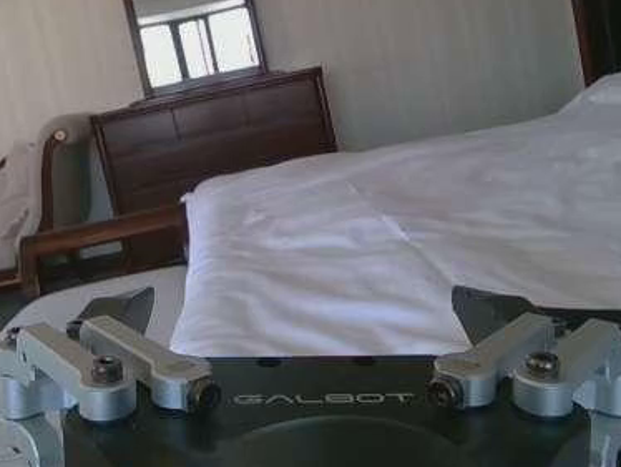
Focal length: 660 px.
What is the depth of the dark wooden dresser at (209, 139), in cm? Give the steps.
Actual size ≈ 112.1 cm
Edges: (104, 164), (327, 112)
Apparent size = √((327 - 104)² + (164 - 112)²) = 229 px
Depth = focal length · actual size / apparent size = 660 · 112.1 / 229 = 323.1 cm
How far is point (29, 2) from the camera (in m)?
3.579
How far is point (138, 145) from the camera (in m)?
3.189
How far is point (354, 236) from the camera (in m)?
0.910
